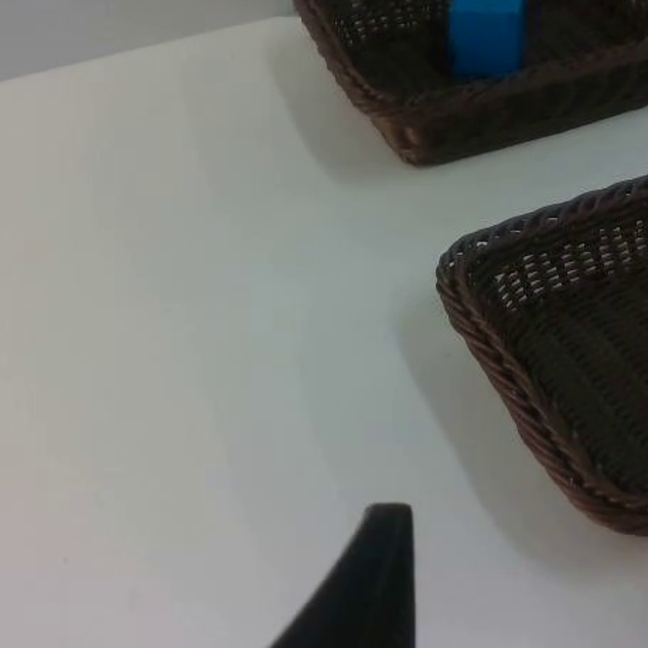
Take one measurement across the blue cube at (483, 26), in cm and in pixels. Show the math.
True size ≈ 5.1 cm
Edge pixels: (449, 26), (522, 26)
Apparent size = 522 - 449 = 73 px
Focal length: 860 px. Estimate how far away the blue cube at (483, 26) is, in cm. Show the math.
Depth = focal length * true size / apparent size = 860 * 5.1 / 73 = 60.1 cm
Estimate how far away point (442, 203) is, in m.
0.583
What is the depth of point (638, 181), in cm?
49.7
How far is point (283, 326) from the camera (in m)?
0.515
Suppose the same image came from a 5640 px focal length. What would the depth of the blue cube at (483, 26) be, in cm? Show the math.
Depth = focal length * true size / apparent size = 5640 * 5.1 / 73 = 394.0 cm
